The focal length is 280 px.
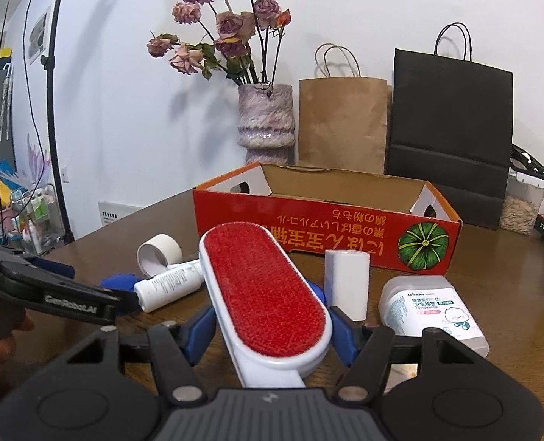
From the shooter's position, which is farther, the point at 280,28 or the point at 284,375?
the point at 280,28

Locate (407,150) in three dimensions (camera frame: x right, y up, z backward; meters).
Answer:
(0.259, 0.138, -0.485)

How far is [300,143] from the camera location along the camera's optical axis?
25.34 inches

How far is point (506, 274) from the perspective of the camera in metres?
0.280

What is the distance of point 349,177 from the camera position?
0.502m

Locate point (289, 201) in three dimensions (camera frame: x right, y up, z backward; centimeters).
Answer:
(1.9, 2.1, -31.2)

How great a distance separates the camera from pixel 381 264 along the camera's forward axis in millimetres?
303

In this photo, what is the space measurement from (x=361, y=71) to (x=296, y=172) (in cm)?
30.7

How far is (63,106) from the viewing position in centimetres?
110.6

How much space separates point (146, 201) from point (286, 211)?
0.859 metres

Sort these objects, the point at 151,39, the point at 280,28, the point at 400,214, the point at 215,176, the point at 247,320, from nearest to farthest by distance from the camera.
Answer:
the point at 247,320
the point at 400,214
the point at 280,28
the point at 151,39
the point at 215,176

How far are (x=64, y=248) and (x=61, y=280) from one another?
0.283m

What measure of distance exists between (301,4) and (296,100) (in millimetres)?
274

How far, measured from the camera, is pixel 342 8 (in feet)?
1.718

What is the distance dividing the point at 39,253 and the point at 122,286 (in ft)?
5.387

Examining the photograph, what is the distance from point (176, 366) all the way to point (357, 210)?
0.848ft

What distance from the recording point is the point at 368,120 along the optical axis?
1.775 feet

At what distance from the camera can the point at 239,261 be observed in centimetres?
15.4

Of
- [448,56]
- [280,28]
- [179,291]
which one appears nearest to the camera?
[179,291]

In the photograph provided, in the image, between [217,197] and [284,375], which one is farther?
[217,197]

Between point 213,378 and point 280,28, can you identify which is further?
point 280,28

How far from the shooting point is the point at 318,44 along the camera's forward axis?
58.5cm

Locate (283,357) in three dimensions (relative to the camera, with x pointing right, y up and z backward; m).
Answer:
(0.005, -0.052, -0.099)
